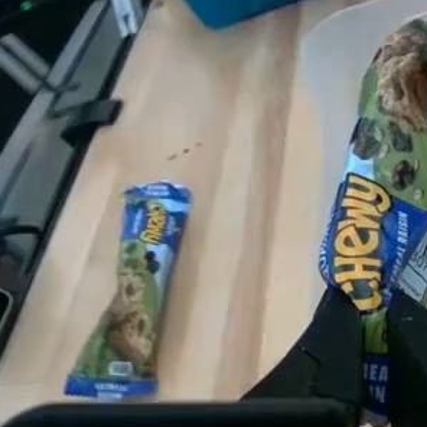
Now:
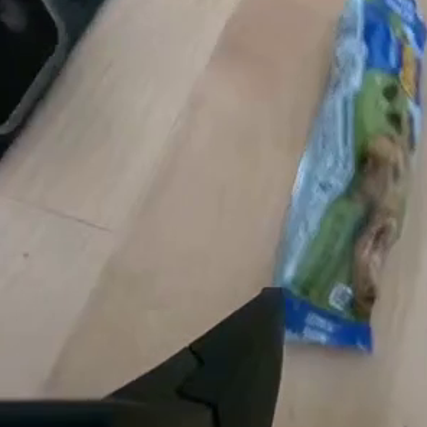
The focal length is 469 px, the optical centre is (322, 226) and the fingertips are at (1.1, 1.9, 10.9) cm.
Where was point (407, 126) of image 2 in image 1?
[144, 260]
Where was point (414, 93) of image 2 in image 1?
[160, 237]
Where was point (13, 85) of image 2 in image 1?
out of view
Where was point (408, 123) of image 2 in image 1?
[147, 258]
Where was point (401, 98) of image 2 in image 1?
[139, 247]
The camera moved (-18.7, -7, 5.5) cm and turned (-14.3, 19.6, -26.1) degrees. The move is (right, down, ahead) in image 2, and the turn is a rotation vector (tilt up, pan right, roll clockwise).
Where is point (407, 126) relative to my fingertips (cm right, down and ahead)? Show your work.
In image 1: (144, 260)
Lens distortion: small
Without the rotation = (144, 260) rotated by (14.3, -19.6, 26.1) degrees = (-49, -9)
Disparity in x = -49 - 407 = -456 px
Pixels from centre = -49 - 322 = -371 px
Depth = (focal length * move right - pixels from centre * move ahead) / disparity = (469 * (-18.7) - (-371) * 5.5) / (-456) = (-8770.3 - (-2040.5)) / (-456) = -6729.8 / (-456) = 14.8 cm
Right of the camera = (x - centre x) * depth / focal length = (407 - 322) * 14.8 / 469 = 2.7 cm
Down from the camera = (y - centre y) * depth / focal length = (126 - 226) * 14.8 / 469 = -3.2 cm
Offset = (right, down, depth) - fingertips = (2.7, -3.2, 14.8) - (1.1, 1.9, 10.9) = (1.6, -5.1, 3.9) cm
Is that point where the fingertips would close? no
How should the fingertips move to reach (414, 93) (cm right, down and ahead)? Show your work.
In image 1: (160, 237)
Lens distortion: small
Without the rotation = (160, 237) rotated by (14.3, -19.6, 26.1) degrees = (-16, -25)
Disparity in x = -16 - 414 = -430 px
Pixels from centre = -16 - 322 = -338 px
Depth = (focal length * move right - pixels from centre * move ahead) / disparity = (469 * (-18.7) - (-338) * 5.5) / (-430) = (-8770.3 - (-1859)) / (-430) = -6911.3 / (-430) = 16.1 cm
Right of the camera = (x - centre x) * depth / focal length = (414 - 322) * 16.1 / 469 = 3.2 cm
Down from the camera = (y - centre y) * depth / focal length = (93 - 226) * 16.1 / 469 = -4.6 cm
Offset = (right, down, depth) - fingertips = (3.2, -4.6, 16.1) - (1.1, 1.9, 10.9) = (2.1, -6.5, 5.2) cm
Is that point where the fingertips would close? no
